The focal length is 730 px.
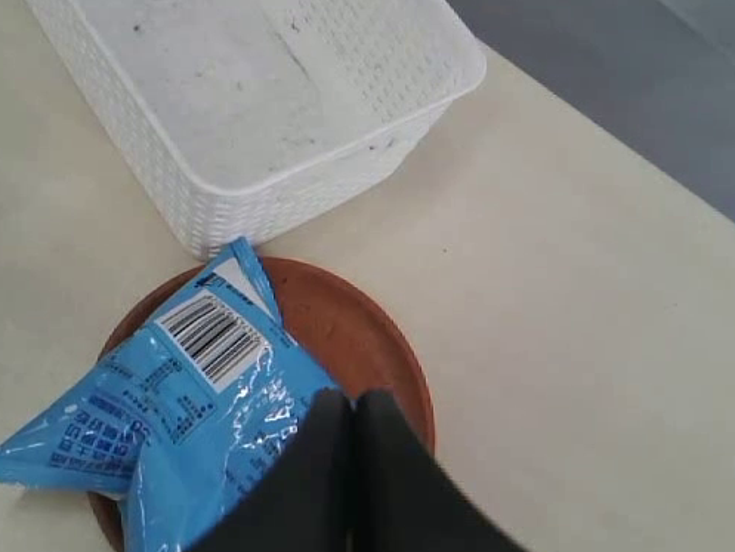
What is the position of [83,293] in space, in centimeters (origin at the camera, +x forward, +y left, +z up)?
(32.4, 12.8, -0.8)

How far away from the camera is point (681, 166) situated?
797mm

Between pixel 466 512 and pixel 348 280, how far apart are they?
0.286m

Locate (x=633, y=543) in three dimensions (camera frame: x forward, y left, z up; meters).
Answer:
(0.355, -0.125, -0.126)

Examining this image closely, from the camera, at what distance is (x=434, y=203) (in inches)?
15.70

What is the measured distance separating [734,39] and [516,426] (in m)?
0.500

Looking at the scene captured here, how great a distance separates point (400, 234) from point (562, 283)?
0.093 m

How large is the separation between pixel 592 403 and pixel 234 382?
0.192 m

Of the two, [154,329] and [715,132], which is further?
[715,132]

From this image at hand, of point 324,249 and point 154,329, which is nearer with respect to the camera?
point 154,329

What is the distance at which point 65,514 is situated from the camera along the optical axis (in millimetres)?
289

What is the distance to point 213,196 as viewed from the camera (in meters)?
0.265

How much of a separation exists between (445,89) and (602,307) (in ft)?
0.493

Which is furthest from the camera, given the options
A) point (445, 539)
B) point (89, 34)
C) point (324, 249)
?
point (324, 249)

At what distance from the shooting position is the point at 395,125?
30.3cm

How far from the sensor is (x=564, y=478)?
358 mm

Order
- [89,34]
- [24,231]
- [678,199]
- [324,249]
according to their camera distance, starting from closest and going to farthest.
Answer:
[89,34] → [24,231] → [324,249] → [678,199]

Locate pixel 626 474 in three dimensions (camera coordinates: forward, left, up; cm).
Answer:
(36.8, -12.6, -9.7)

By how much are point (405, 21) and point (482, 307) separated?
0.487 ft

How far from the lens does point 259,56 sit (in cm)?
40.2

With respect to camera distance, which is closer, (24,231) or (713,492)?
(24,231)

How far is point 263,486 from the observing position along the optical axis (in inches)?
3.33

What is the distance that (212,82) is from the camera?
387 millimetres
